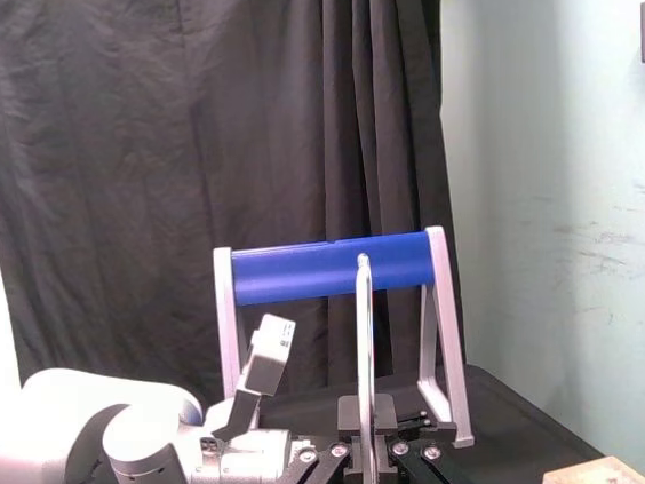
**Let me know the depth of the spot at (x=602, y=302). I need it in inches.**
Approximately 33.0 in.

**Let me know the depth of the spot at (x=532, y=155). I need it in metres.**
0.988 m or so.

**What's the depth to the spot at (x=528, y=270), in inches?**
It's 41.4 in away.

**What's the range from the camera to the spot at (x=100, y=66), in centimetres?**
The depth is 126.7 cm.

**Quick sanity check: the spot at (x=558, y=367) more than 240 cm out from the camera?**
No

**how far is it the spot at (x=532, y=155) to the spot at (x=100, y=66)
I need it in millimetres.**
I'd say 1158 mm.

